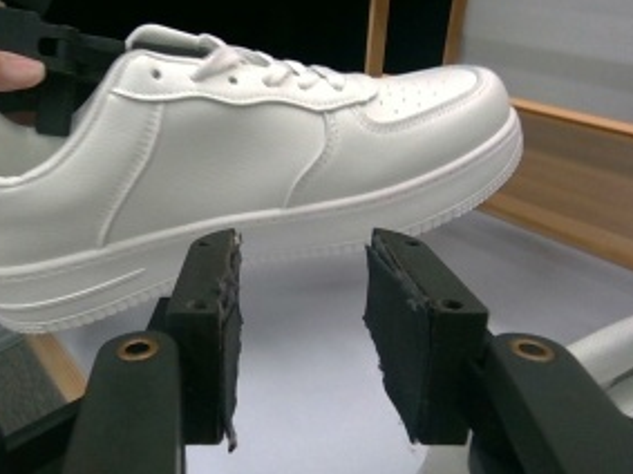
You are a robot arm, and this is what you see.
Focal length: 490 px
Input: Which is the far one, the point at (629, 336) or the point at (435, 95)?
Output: The point at (435, 95)
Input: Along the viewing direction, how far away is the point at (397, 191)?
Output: 9.4 in
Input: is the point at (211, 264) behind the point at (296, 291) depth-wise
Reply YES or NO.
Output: NO
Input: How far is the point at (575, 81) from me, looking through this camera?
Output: 69.7 in
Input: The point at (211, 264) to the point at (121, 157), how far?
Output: 4.9 in
